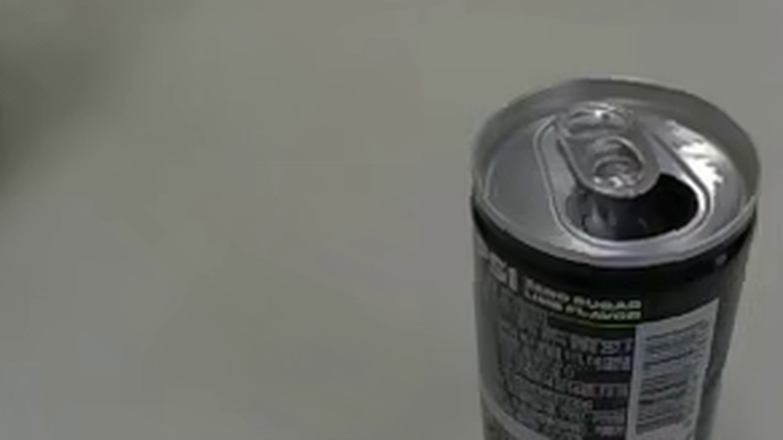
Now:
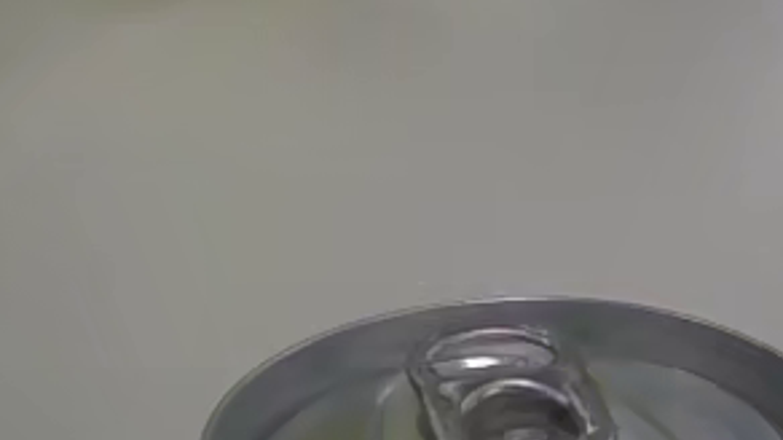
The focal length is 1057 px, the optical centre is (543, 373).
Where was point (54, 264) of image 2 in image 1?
[265, 118]
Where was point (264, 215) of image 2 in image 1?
[394, 66]
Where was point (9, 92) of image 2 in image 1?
[190, 10]
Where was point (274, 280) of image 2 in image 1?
[414, 106]
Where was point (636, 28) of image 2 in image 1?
out of view
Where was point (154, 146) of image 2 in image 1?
[303, 31]
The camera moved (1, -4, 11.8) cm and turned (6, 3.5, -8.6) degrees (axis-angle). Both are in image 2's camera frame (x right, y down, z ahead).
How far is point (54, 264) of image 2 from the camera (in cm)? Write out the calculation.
Same point in image 1: (265, 118)
Lens distortion: small
With the camera's turn undone = (265, 118) rotated by (-6, -3.5, 8.6) degrees = (235, 186)
Shift in x = 235 - 54 = 181 px
Pixels from centre = 235 - 543 = -308 px
Depth = (focal length * move right - pixels from centre * move ahead) / shift = (1057 * 1 - (-308) * 11.8) / 181 = (1057 - (-3634.4)) / 181 = 4691.4 / 181 = 25.9 cm
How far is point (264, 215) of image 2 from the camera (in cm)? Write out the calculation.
Same point in image 1: (394, 66)
Lens distortion: small
With the camera's turn undone = (394, 66) rotated by (-6, -3.5, 8.6) degrees = (371, 157)
Shift in x = 371 - 264 = 107 px
Pixels from centre = 371 - 543 = -172 px
Depth = (focal length * move right - pixels from centre * move ahead) / shift = (1057 * 1 - (-172) * 11.8) / 107 = (1057 - (-2029.6)) / 107 = 3086.6 / 107 = 28.8 cm
